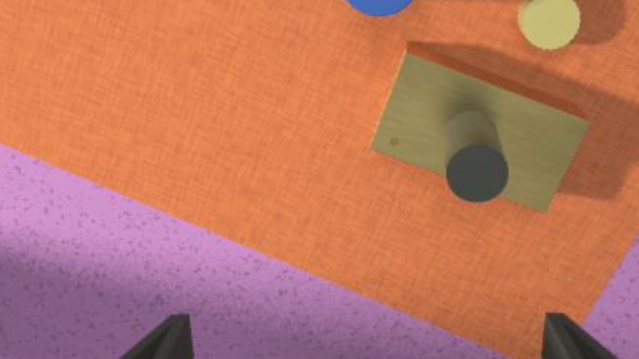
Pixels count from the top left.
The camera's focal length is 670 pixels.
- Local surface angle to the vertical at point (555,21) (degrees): 90°
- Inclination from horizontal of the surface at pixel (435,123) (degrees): 0°
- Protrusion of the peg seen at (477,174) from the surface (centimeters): 5.8 centimetres
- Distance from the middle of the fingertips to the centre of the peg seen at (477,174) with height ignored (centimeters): 3.9 centimetres
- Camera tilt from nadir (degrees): 23°
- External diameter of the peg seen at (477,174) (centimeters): 2.8 centimetres
